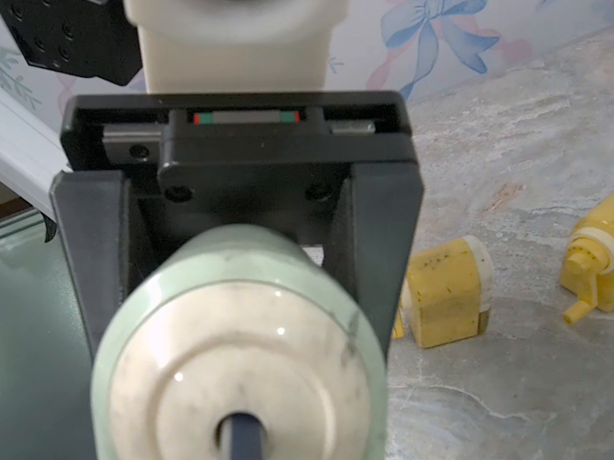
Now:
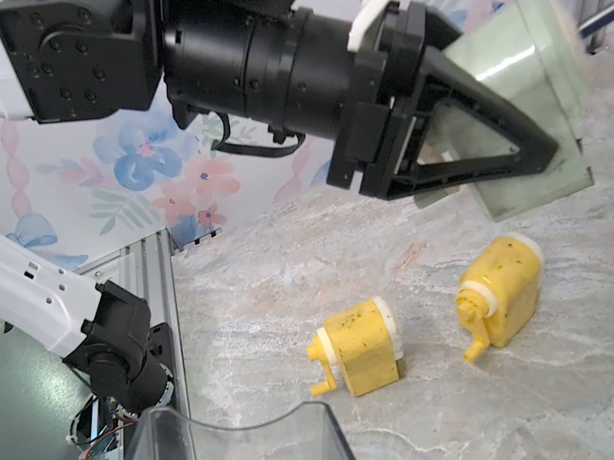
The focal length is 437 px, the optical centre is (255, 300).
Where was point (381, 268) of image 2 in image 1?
[464, 209]
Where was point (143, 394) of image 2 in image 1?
hidden
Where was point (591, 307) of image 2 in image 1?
out of view
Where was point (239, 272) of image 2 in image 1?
hidden
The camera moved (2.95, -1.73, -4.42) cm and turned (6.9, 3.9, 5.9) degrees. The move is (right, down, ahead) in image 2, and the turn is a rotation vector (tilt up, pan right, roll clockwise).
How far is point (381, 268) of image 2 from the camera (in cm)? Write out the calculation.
Same point in image 1: (464, 209)
Lens distortion: small
Corrected for the turn = (464, 209) rotated by (-6.9, -3.9, -5.9) degrees = (418, 246)
Parallax in x = 418 - 381 = 37 px
Pixels from centre = 418 - 255 = 163 px
Depth = (focal length × move right - pixels from centre × move ahead) / parallax = (437 × 2.95 - 163 × (-4.42)) / 37 = (1289.15 - (-720.46)) / 37 = 2009.61 / 37 = 54.3 cm
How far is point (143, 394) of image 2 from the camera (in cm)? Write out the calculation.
Same point in image 1: hidden, so can't triangulate
Estimated depth ≈ 48.4 cm
